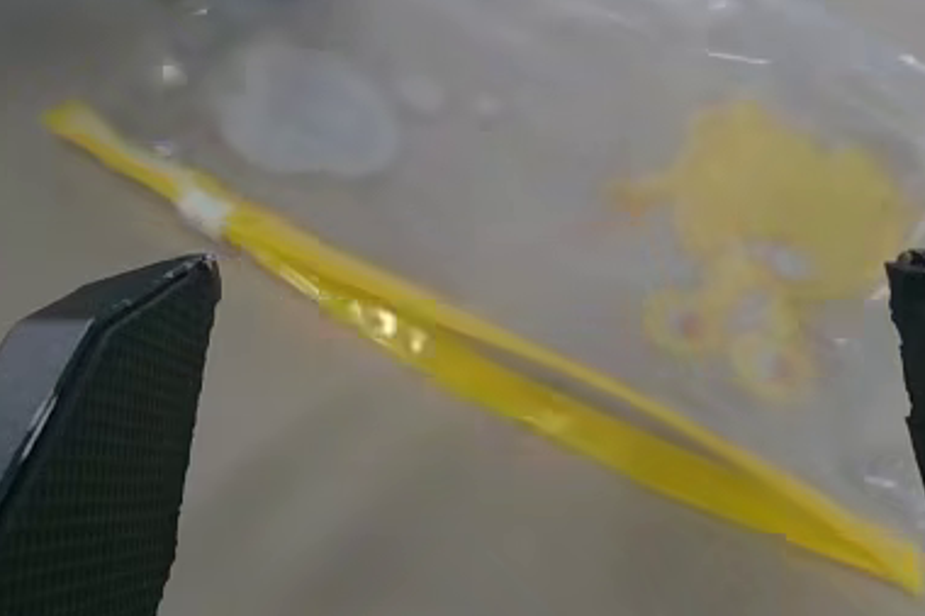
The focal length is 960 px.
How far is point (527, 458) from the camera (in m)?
0.206
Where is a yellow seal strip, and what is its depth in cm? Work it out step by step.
Pixel: (456, 346)
Edges: (464, 394), (498, 327)
Span in the image = √((498 - 464)² + (394 - 327)²) = 75 px
True span ≈ 1.8 cm
Depth = focal length · true span / span in the image = 960 · 1.8 / 75 = 23.0 cm
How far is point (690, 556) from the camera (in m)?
0.193
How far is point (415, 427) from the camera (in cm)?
20.8
